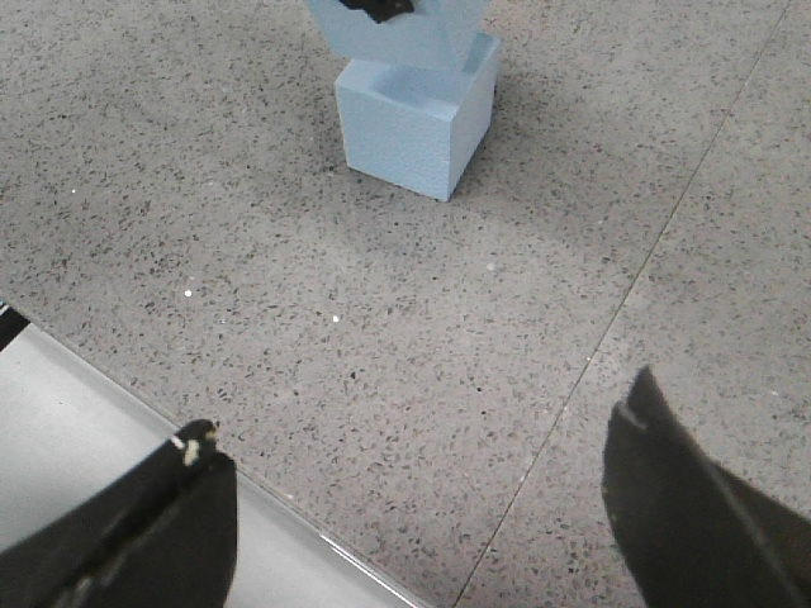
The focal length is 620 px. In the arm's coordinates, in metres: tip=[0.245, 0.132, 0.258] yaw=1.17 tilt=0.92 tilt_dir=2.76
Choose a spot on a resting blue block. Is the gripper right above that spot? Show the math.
Resting blue block: pixel (415, 123)
Going straight down, the gripper lands at: (426, 577)
Offset right in the picture ≈ 0.000 m
Offset up in the picture ≈ 0.181 m
Picture right, in the arm's axes = (cos(yaw), sin(yaw)) = (cos(1.17), sin(1.17)) = (0.390, 0.921)
Picture up, in the arm's axes = (-sin(yaw), cos(yaw)) = (-0.921, 0.390)
Move = offset right × picture right + offset up × picture up = 0.000 × (0.390, 0.921) + 0.181 × (-0.921, 0.390) = (-0.167, 0.071) m
Target = tip + move = (0.245, 0.132) + (-0.167, 0.071) = (0.078, 0.203) m
Distance to move = √((-0.167)² + 0.071²) = 0.181 m
Lined up (within 0.02 m)? 0.181 ≥ 0.02, so no
